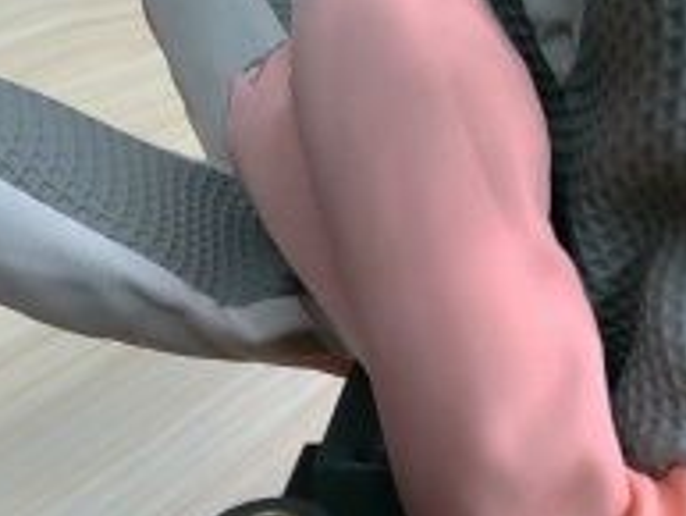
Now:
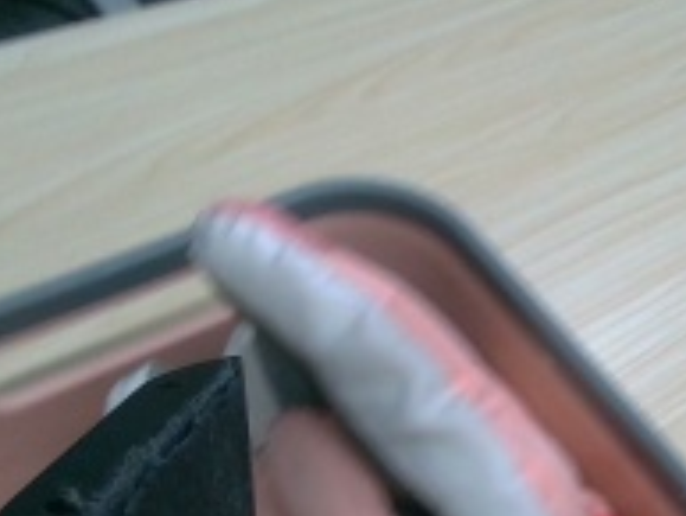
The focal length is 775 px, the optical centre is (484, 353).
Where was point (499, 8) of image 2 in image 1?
out of view
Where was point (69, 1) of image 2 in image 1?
out of view
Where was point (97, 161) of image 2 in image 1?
out of view
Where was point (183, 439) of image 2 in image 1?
on the gripper
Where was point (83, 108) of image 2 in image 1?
out of view
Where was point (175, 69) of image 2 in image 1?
out of view
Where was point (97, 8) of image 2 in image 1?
out of view
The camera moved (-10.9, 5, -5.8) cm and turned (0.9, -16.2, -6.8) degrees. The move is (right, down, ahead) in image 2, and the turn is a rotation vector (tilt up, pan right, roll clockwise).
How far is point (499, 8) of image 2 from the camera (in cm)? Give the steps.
Same point in image 1: out of view, so can't triangulate
Depth by eye ≈ 45.3 cm
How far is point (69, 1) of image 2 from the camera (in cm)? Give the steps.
Same point in image 1: out of view, so can't triangulate
Depth by eye ≈ 146.8 cm
